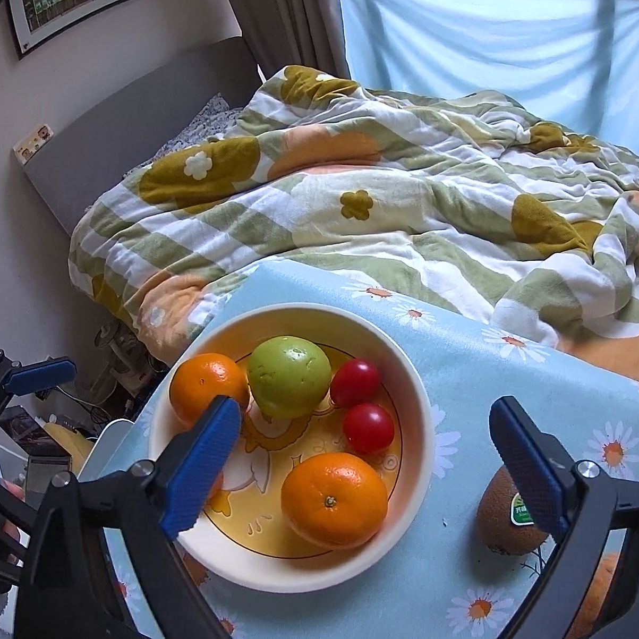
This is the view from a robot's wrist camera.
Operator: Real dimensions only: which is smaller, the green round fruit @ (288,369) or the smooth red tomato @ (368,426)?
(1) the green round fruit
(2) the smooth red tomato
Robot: 2
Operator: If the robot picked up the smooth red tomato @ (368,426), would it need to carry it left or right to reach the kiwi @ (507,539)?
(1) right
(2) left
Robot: 1
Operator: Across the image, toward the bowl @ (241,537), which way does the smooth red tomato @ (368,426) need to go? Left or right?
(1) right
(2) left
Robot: 2
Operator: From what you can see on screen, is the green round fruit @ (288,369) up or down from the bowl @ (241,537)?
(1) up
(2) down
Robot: 1
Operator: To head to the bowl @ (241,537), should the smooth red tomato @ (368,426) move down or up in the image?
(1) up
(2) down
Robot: 2
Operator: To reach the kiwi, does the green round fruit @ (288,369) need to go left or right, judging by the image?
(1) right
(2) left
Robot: 1
